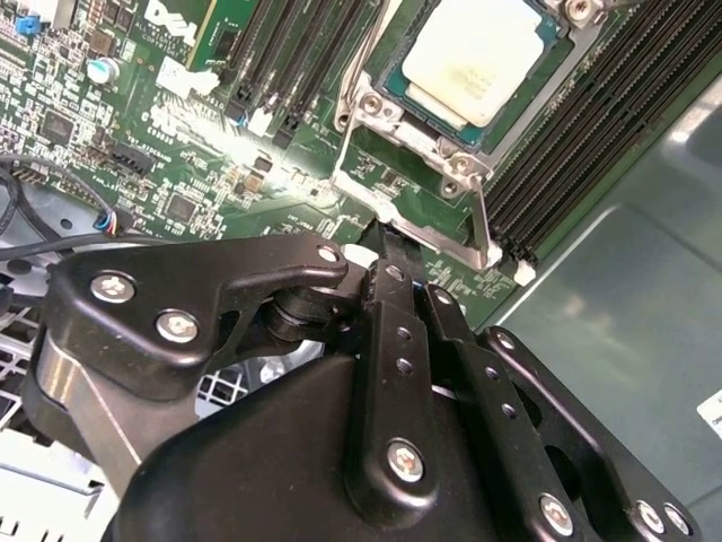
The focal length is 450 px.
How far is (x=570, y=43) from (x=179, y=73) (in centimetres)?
15.4

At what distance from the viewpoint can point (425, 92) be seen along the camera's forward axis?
0.574 feet

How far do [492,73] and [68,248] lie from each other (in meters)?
0.200

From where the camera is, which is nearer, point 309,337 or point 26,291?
point 309,337

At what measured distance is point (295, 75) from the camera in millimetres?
175

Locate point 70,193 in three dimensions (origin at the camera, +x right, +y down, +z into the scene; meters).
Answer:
(-0.132, -0.034, 0.203)

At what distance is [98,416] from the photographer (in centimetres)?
6.4

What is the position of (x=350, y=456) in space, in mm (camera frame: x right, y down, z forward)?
(-1, 27, 64)

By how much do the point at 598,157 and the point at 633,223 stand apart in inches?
1.27

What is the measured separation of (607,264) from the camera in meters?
0.189

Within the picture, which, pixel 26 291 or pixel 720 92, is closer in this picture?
pixel 720 92

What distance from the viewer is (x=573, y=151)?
193mm

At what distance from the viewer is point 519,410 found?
87mm

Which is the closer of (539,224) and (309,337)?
(309,337)

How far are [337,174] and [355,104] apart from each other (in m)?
0.031

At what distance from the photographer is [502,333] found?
12.4cm

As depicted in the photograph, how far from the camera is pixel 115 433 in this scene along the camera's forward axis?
0.062 meters
